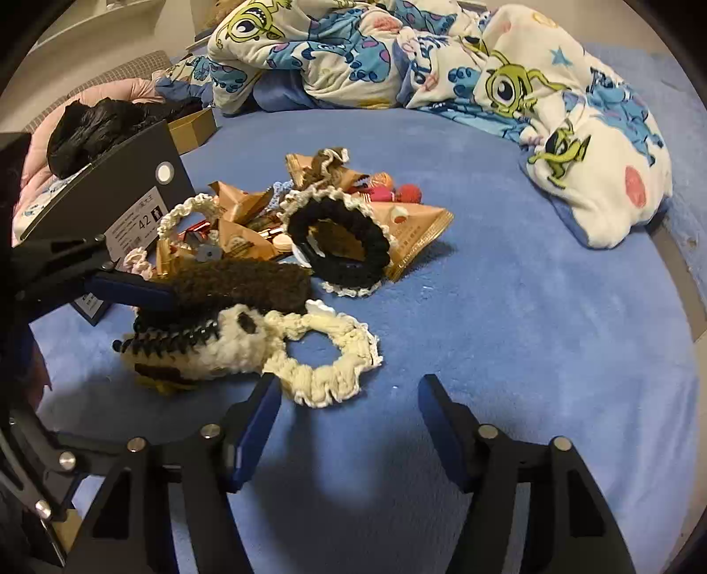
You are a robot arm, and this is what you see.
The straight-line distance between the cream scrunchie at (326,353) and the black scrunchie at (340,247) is 7.1 centimeters.
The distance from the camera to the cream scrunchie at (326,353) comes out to 15.2 centimeters.
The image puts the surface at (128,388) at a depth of 15.0 centimeters.
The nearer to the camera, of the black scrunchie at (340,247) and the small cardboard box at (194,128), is the black scrunchie.
